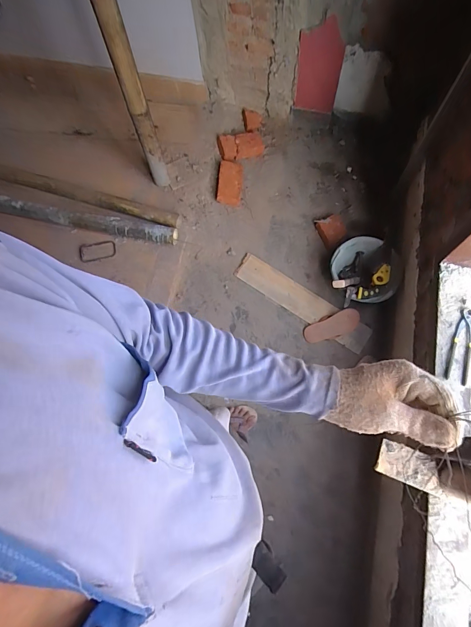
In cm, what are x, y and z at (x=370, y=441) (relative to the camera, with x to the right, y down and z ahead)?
(47.8, 44.6, 117.1)

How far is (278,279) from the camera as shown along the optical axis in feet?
4.84

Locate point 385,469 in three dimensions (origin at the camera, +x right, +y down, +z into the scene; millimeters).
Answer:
(371, 382, 816)

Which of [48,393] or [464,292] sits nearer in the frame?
[48,393]

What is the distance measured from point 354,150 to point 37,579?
1.97 meters

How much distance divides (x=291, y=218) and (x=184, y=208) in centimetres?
49.8

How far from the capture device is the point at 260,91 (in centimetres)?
162.7

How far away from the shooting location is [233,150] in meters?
1.66

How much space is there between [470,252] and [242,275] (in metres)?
0.84

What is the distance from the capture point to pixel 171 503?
246mm

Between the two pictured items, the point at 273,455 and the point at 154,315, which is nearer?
the point at 154,315

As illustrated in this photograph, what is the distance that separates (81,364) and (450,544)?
942mm

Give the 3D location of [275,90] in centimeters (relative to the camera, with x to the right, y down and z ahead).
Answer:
(19.4, -103.6, 159.7)

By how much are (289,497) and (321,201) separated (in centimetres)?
126.2

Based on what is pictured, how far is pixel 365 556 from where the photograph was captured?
3.420 feet

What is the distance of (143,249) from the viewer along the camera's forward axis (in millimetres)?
1508

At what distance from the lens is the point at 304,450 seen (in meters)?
1.24

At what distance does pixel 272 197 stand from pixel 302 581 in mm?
1481

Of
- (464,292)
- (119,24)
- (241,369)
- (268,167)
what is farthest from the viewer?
(268,167)

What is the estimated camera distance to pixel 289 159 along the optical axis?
1.64m

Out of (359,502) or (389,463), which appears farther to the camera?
(359,502)

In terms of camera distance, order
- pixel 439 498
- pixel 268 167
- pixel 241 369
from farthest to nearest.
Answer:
pixel 268 167, pixel 439 498, pixel 241 369

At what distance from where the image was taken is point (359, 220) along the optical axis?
152.5cm
